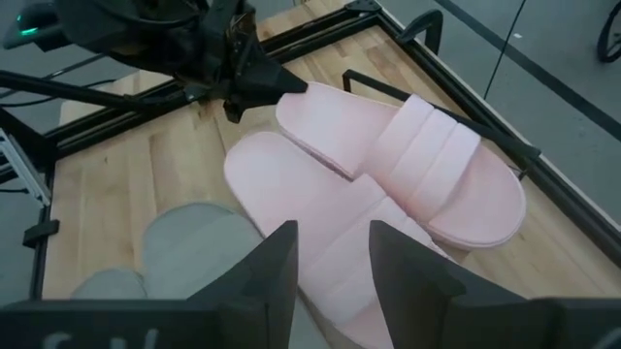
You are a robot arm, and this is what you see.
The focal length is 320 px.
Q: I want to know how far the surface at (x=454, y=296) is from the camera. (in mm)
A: 59 mm
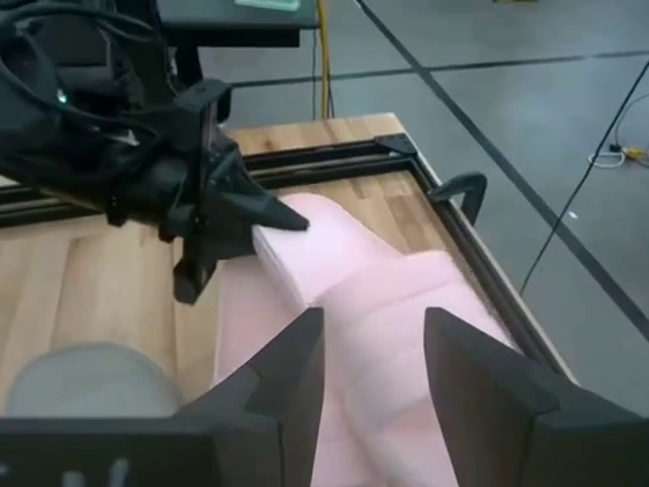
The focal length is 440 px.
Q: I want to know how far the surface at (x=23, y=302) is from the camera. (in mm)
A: 540 mm
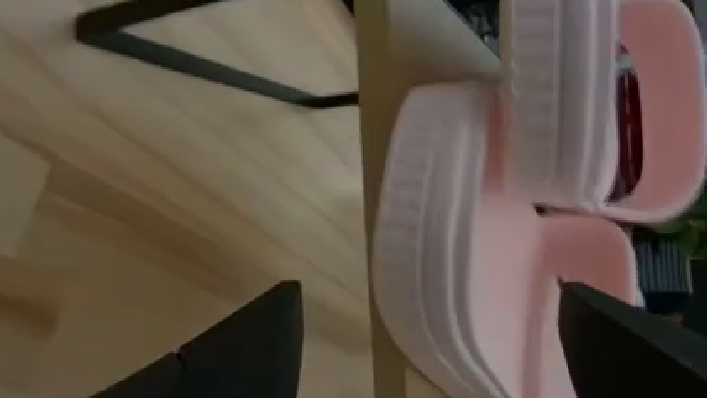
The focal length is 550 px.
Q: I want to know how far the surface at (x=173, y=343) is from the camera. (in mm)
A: 278 mm
